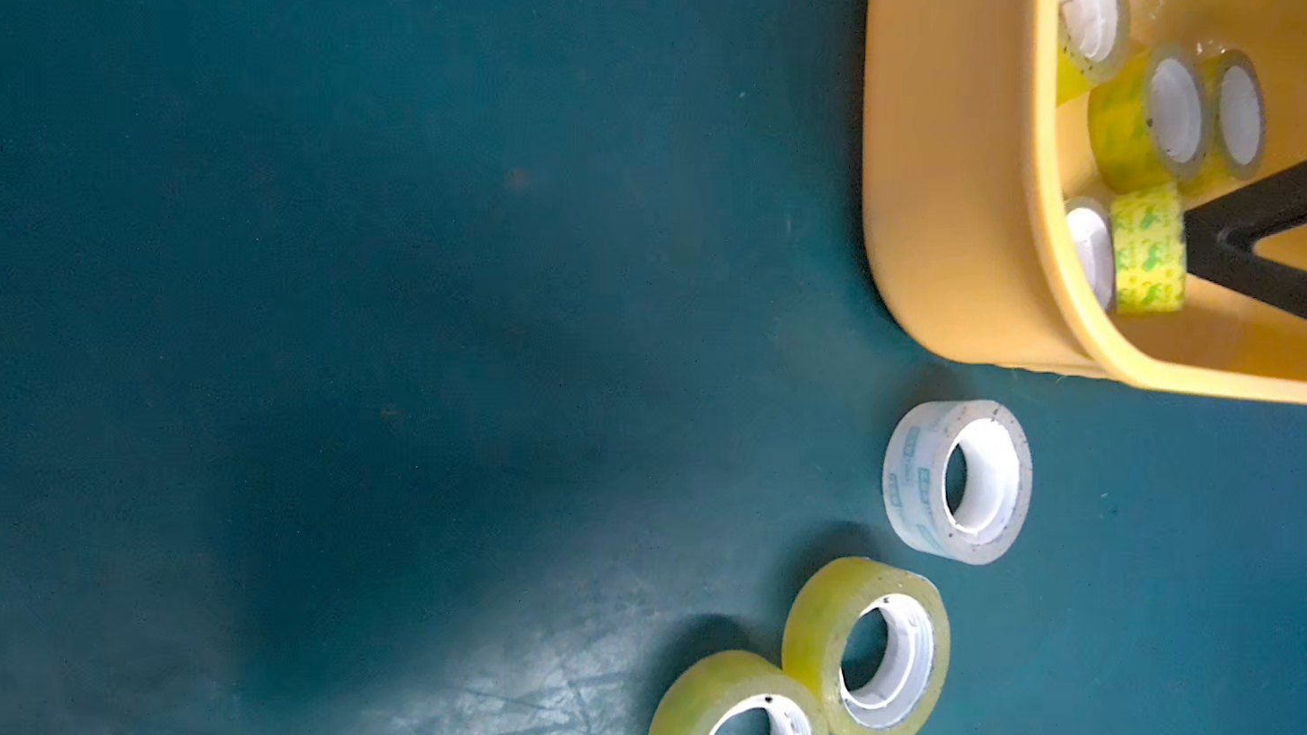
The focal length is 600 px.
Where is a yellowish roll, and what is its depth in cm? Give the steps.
Pixel: (876, 715)
Edges: (785, 629), (942, 681)
Size in pixels = sqrt((942 - 785)^2 + (681 - 629)^2) = 165 px
Real size: about 4.9 cm
Distance = focal length * real size / size in pixels = 600 * 4.9 / 165 = 17.8 cm
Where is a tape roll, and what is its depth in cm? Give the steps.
Pixel: (977, 430)
Edges: (882, 482), (1031, 482)
Size in pixels = 1031 - 882 = 149 px
Real size: about 4.7 cm
Distance = focal length * real size / size in pixels = 600 * 4.7 / 149 = 18.9 cm
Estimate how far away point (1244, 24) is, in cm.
23.4
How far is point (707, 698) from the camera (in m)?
0.143
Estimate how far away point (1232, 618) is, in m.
0.284
